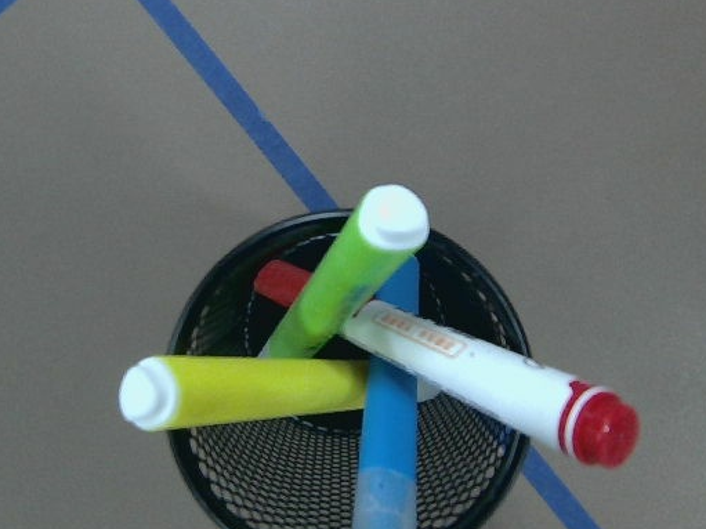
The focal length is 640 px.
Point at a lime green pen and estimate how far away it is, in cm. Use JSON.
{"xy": [386, 228], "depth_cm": 13.4}
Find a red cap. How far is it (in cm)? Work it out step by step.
Location: (607, 427)
Edge pixels: (599, 463), (613, 394)
Apparent size = sqrt((613 - 599)^2 + (463 - 394)^2) = 70 px
Actual size ≈ 1.3 cm
Distance from the camera = focal length * actual size / apparent size = 640 * 1.3 / 70 = 11.9 cm
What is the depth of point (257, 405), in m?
0.16
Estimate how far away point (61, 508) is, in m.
0.25
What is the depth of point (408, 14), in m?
0.25
